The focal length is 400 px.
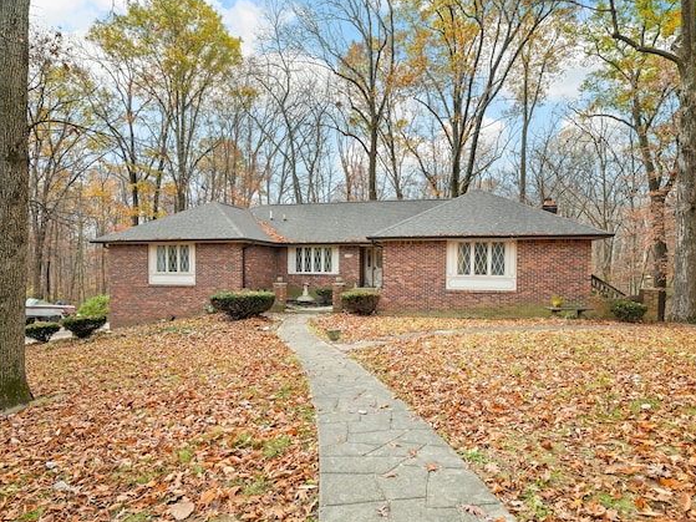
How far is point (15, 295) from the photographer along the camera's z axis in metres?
6.06

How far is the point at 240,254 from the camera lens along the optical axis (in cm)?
1602

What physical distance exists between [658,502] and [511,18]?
2140cm

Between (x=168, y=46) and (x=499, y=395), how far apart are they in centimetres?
2509

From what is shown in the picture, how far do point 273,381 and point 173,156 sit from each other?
2302 centimetres

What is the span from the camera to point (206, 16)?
2268 centimetres

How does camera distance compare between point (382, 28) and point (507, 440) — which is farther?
point (382, 28)

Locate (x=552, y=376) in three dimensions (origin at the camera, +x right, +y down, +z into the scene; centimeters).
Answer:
(298, 169, 596)

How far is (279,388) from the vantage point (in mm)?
6070

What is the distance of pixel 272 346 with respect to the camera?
30.8ft

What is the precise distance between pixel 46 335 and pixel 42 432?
35.6 ft

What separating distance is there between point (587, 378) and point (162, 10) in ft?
85.9

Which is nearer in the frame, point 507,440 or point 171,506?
point 171,506

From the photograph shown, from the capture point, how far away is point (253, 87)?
90.4 feet

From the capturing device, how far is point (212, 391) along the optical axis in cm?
606

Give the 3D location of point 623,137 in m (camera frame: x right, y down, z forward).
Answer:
(16.23, -7.28, 24.25)

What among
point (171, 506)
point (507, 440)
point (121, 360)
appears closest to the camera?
point (171, 506)

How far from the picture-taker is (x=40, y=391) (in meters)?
6.93

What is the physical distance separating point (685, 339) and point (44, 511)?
1086 centimetres

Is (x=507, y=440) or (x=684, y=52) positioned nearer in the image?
(x=507, y=440)

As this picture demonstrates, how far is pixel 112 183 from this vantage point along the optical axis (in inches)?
1250

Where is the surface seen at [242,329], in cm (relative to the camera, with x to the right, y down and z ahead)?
(-320, 207, 1200)

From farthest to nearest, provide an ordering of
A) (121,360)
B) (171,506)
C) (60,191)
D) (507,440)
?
1. (60,191)
2. (121,360)
3. (507,440)
4. (171,506)
